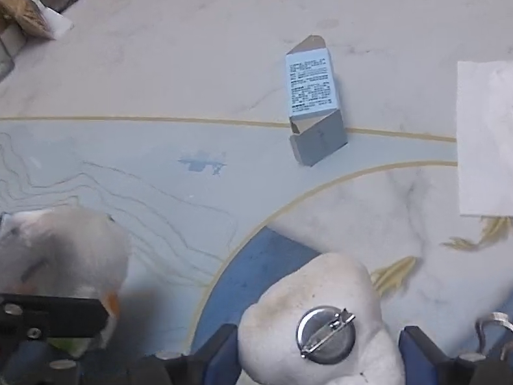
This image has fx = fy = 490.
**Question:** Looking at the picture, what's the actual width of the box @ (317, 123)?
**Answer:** 30 mm.

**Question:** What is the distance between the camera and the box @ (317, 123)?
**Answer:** 286 mm.

